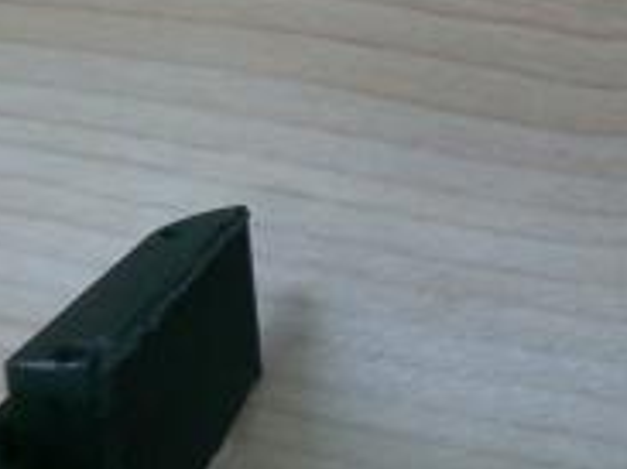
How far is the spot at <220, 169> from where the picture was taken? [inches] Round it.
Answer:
5 inches
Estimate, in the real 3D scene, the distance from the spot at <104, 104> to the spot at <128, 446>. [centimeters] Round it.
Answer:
8 centimeters
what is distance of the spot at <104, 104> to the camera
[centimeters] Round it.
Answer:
13 centimeters
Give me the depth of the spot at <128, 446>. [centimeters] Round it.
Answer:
7 centimeters
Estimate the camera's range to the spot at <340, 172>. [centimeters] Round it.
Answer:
12 centimeters
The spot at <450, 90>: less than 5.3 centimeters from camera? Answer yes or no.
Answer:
no
